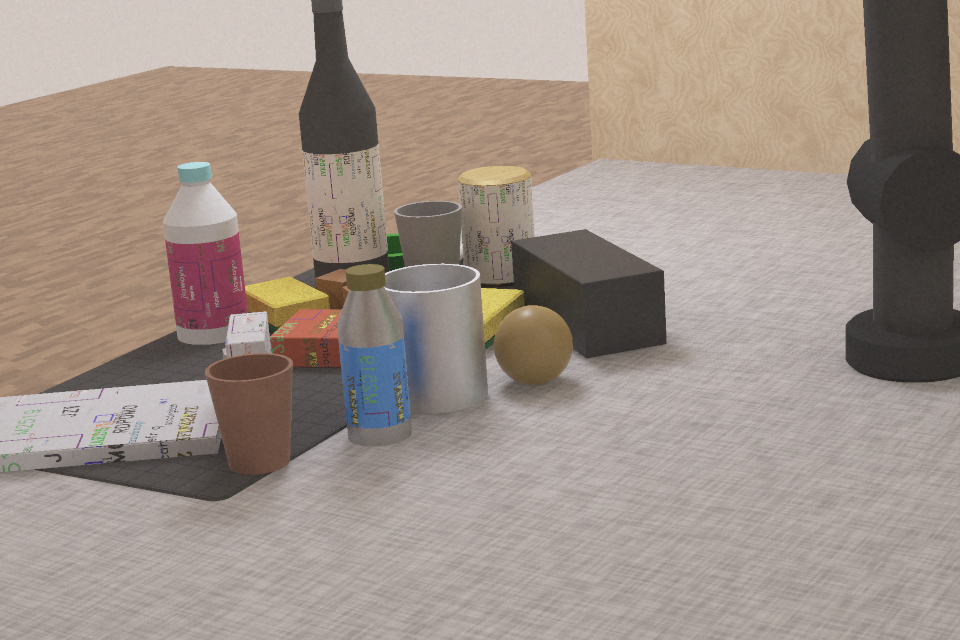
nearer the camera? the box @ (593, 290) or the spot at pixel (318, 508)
The spot at pixel (318, 508)
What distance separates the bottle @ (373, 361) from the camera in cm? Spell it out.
One hundred thirty-three centimetres
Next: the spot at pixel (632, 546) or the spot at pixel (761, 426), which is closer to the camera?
The spot at pixel (632, 546)
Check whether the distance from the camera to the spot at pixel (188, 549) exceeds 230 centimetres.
No
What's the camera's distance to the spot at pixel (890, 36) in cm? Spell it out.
One hundred thirty-five centimetres
